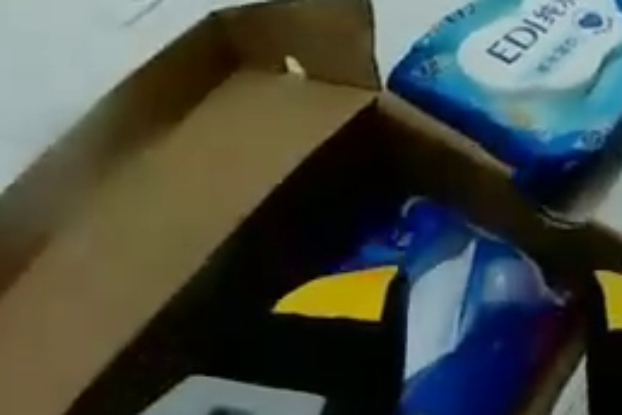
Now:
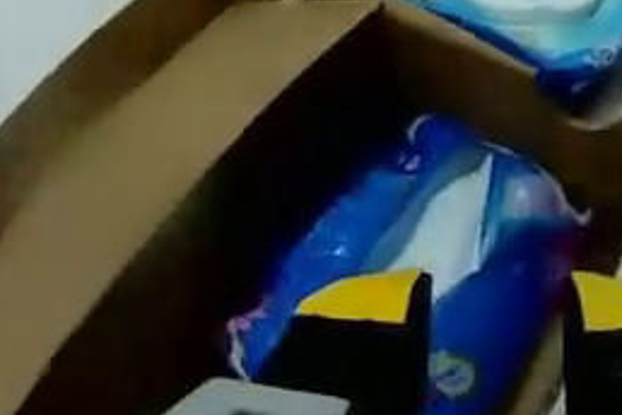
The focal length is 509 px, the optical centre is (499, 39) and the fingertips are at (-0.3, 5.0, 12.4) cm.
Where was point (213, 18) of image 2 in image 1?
[225, 79]
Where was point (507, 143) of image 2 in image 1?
[491, 229]
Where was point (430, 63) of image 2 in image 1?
[421, 154]
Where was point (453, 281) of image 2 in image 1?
[432, 357]
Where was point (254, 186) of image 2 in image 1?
[257, 261]
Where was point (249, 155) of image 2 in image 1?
[252, 236]
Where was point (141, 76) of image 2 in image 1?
[157, 133]
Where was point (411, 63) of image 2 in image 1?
[404, 150]
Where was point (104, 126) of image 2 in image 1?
[123, 181]
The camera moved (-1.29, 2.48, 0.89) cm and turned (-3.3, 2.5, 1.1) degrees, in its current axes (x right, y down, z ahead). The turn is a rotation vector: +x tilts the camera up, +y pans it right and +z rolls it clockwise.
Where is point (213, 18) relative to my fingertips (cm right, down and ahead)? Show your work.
Match in image 1: (225, 79)
Lens distortion: too large to triangulate
Depth by eye ≈ 26.3 cm
Right of the camera ≈ -16.6 cm
Down from the camera ≈ -1.2 cm
Offset = (right, down, depth) − fingertips = (-16.6, -1.2, 26.3) − (-0.3, 5.0, 12.4) = (-16.3, -6.2, 13.9) cm
Between the fingers? no
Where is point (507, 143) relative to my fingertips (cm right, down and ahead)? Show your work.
Match in image 1: (491, 229)
Lens distortion: too large to triangulate
Depth by eye ≈ 18.4 cm
Right of the camera = (x − centre x) × depth ÷ focal length = (507 − 499) × 18.4 ÷ 509 = 0.3 cm
Down from the camera = (y − centre y) × depth ÷ focal length = (143 − 39) × 18.4 ÷ 509 = 3.8 cm
Offset = (right, down, depth) − fingertips = (0.3, 3.8, 18.4) − (-0.3, 5.0, 12.4) = (0.6, -1.2, 6.0) cm
Between the fingers? no
